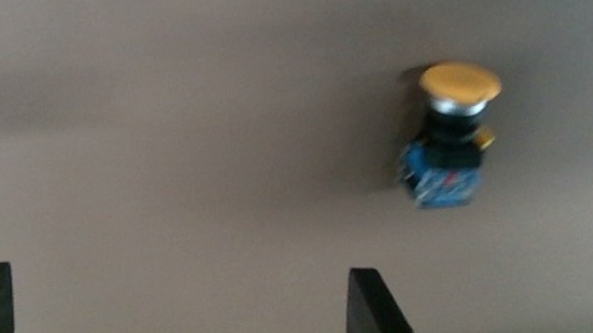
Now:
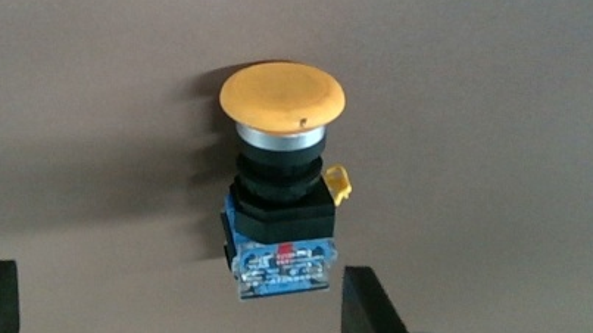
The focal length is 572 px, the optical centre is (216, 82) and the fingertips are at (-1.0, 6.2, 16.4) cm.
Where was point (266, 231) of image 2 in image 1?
[442, 163]
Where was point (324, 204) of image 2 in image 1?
[477, 149]
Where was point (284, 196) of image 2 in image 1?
[455, 143]
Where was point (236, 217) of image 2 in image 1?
[422, 155]
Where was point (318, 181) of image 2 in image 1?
[474, 136]
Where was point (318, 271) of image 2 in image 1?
[466, 193]
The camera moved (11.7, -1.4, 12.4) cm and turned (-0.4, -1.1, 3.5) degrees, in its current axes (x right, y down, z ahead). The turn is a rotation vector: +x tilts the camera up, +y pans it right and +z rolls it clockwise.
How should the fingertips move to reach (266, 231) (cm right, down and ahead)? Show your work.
Match in image 1: (442, 163)
Lens distortion: small
Without the rotation = (442, 163) rotated by (0.4, 1.1, -3.5) degrees = (459, 145)
Disparity in x = 459 − 266 = 193 px
Pixels from centre = 459 − 216 = 243 px
Depth = (focal length × move right − pixels from centre × move ahead) / disparity = (572 × 11.7 − 243 × 12.4) / 193 = (6692.4 − 3013.2) / 193 = 3679.2 / 193 = 19.1 cm
Right of the camera = (x − centre x) × depth / focal length = (266 − 216) × 19.1 / 572 = 1.7 cm
Down from the camera = (y − centre y) × depth / focal length = (231 − 82) × 19.1 / 572 = 5.0 cm
Offset = (right, down, depth) − fingertips = (1.7, 5.0, 19.1) − (-1.0, 6.2, 16.4) = (2.7, -1.2, 2.7) cm
If I closed now, would that point be between the fingertips? no
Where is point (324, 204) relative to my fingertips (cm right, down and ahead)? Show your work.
Match in image 1: (477, 149)
Lens distortion: small
Without the rotation = (477, 149) rotated by (0.4, 1.1, -3.5) degrees = (494, 129)
Disparity in x = 494 − 324 = 170 px
Pixels from centre = 494 − 216 = 278 px
Depth = (focal length × move right − pixels from centre × move ahead) / disparity = (572 × 11.7 − 278 × 12.4) / 170 = (6692.4 − 3447.2) / 170 = 3245.2 / 170 = 19.1 cm
Right of the camera = (x − centre x) × depth / focal length = (324 − 216) × 19.1 / 572 = 3.6 cm
Down from the camera = (y − centre y) × depth / focal length = (204 − 82) × 19.1 / 572 = 4.1 cm
Offset = (right, down, depth) − fingertips = (3.6, 4.1, 19.1) − (-1.0, 6.2, 16.4) = (4.6, -2.1, 2.7) cm
If I closed now, would that point be between the fingertips? no
